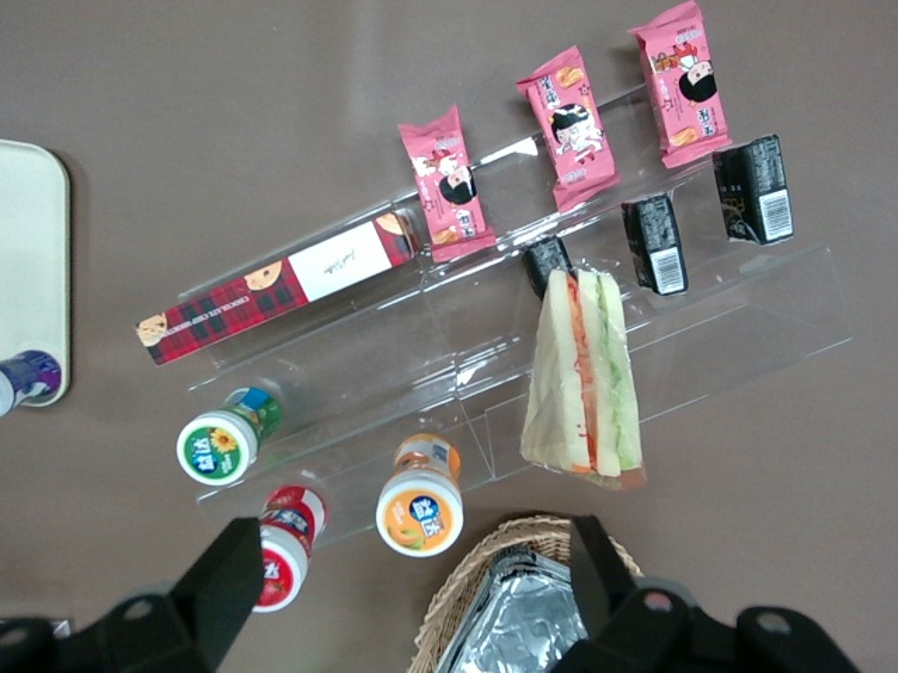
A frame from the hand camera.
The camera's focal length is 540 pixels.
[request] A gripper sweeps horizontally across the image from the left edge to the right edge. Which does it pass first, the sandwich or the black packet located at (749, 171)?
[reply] the sandwich
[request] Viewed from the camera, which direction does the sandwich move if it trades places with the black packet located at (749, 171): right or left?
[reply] right
